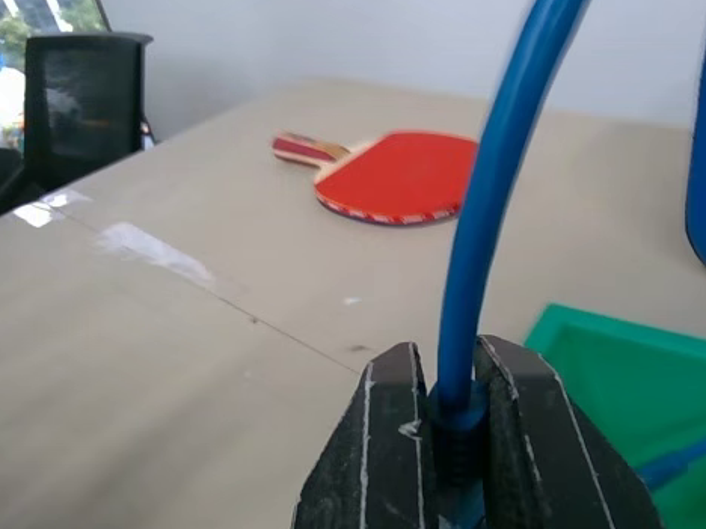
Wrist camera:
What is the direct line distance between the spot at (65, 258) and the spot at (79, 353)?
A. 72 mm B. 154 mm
B
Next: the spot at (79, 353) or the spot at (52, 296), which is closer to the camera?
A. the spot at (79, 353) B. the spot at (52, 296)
A
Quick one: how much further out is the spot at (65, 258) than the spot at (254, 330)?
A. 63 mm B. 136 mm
B
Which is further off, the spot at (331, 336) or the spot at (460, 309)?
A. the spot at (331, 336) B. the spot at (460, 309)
A
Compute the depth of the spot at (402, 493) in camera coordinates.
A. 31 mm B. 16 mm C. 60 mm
C
